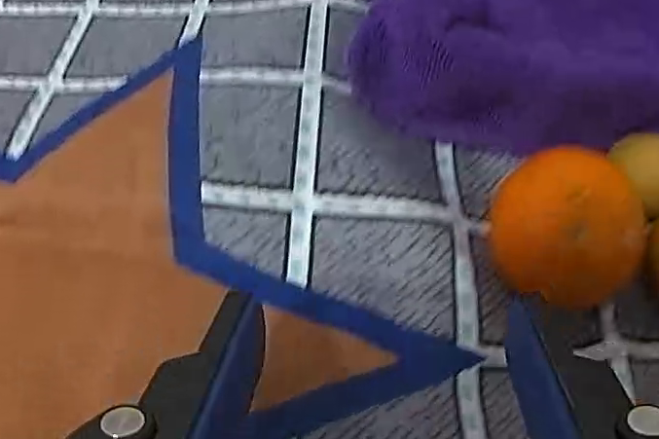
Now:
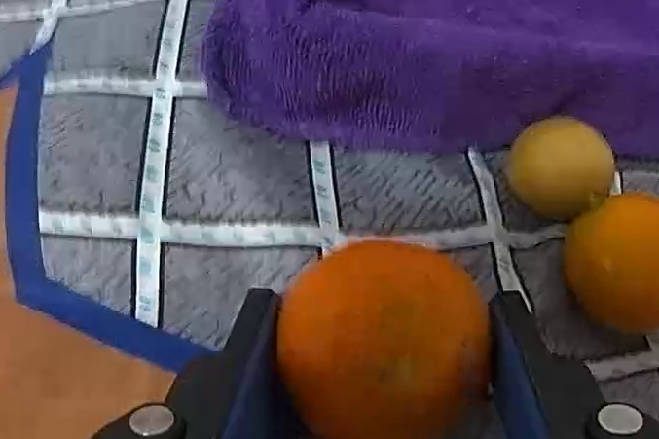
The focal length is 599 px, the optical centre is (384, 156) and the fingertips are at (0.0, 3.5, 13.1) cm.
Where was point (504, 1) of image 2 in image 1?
[599, 28]
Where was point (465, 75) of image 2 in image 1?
[569, 92]
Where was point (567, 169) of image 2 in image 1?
[652, 176]
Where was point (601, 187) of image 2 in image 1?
out of view
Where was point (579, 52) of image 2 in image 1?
out of view
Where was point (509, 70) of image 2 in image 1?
[606, 91]
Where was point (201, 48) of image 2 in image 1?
[347, 54]
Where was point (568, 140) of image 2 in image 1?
[654, 151]
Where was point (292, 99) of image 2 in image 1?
[426, 103]
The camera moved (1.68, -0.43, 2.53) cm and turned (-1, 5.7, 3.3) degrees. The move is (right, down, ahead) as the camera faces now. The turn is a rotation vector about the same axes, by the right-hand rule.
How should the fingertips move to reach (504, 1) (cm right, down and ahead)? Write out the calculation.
Match in image 1: (599, 28)
Lens distortion: too large to triangulate
Depth: about 20.1 cm
Right of the camera: about 4.2 cm
Down from the camera: about -5.4 cm
From the fingertips = (right, down, depth) - fingertips = (4.2, -5.4, 20.1) - (0.0, 3.5, 13.1) = (4.2, -8.9, 7.0) cm
Between the fingers? no
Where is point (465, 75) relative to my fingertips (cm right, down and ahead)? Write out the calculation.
Match in image 1: (569, 92)
Lens distortion: too large to triangulate
Depth: about 13.8 cm
Right of the camera = (x - centre x) * depth / focal length = (465 - 384) * 13.8 / 599 = 1.9 cm
Down from the camera = (y - centre y) * depth / focal length = (75 - 156) * 13.8 / 599 = -1.9 cm
From the fingertips = (right, down, depth) - fingertips = (1.9, -1.9, 13.8) - (0.0, 3.5, 13.1) = (1.9, -5.4, 0.7) cm
Between the fingers? no
